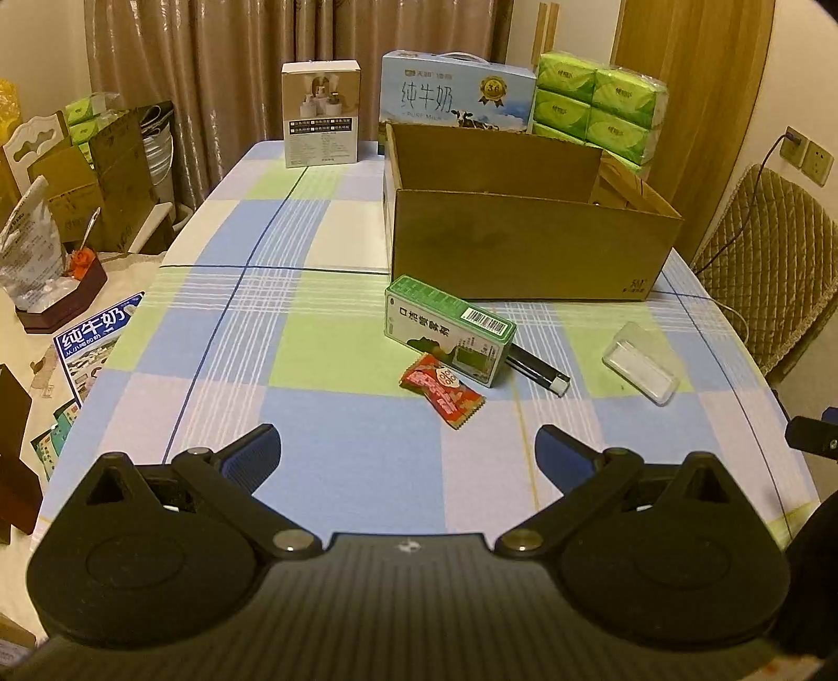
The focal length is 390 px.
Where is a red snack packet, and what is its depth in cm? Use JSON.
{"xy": [442, 391], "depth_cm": 31.8}
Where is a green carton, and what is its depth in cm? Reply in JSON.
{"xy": [444, 330], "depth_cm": 33.0}
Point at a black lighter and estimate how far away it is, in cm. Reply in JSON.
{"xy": [539, 370], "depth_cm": 34.7}
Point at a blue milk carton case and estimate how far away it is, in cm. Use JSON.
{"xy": [455, 100], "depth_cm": 60.0}
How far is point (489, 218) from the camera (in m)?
0.35
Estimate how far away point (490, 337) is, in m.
0.31
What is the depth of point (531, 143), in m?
0.49
